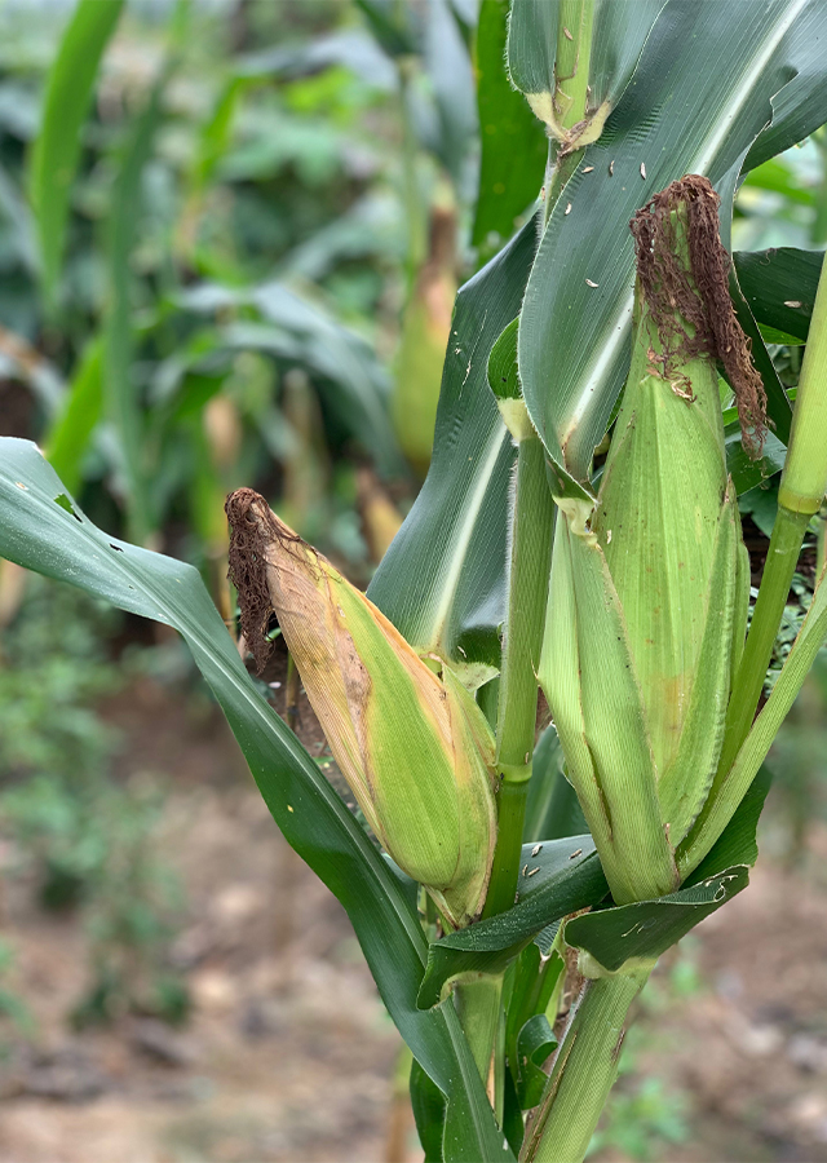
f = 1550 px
- which of point [451, 593] and point [653, 381] does the camera see from farther away
- Point [451, 593]
- So how far away from us is the green stem at pixel [521, 664] in this picture? No need to be exact.
- About 54 cm
- Depth estimate for the corn leaf at pixel [461, 489], please. No need to be exact.
- About 61 cm
